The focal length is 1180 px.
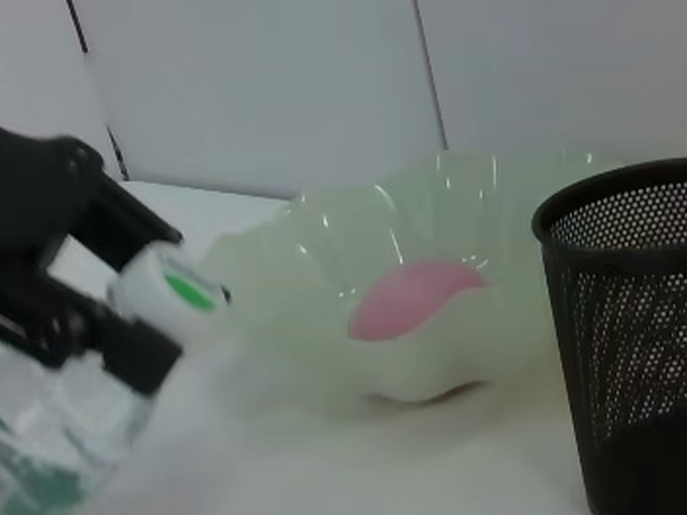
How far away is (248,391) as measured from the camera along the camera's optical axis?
0.560 meters

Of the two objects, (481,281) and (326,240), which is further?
(326,240)

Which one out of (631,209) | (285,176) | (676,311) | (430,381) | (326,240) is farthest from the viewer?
(285,176)

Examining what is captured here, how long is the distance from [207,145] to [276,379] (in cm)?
36.0

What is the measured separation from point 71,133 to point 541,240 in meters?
0.674

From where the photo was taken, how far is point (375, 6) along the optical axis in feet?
2.288

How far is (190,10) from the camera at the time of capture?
0.834 metres

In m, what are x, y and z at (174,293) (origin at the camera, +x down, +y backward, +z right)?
(0.012, -0.383, -0.054)

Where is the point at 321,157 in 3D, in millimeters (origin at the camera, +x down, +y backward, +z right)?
(-68, -794, -15)

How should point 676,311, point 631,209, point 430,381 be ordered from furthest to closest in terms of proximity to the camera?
point 430,381 > point 631,209 > point 676,311

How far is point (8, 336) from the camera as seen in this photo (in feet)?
1.185

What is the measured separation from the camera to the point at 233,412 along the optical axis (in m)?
0.543

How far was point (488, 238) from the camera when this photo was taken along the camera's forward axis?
61.3 centimetres

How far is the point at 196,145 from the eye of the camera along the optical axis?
2.950ft

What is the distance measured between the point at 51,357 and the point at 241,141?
507 mm

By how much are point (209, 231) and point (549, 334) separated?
38.2 cm

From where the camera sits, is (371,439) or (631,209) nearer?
(631,209)

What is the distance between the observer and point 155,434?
540mm

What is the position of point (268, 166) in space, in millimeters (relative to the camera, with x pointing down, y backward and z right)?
(-65, -843, -53)

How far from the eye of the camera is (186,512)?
0.467 metres

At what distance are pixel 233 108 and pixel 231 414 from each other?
1.161 ft

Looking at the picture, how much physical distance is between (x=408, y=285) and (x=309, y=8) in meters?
0.288

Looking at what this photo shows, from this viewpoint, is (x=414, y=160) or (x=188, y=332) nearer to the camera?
(x=188, y=332)
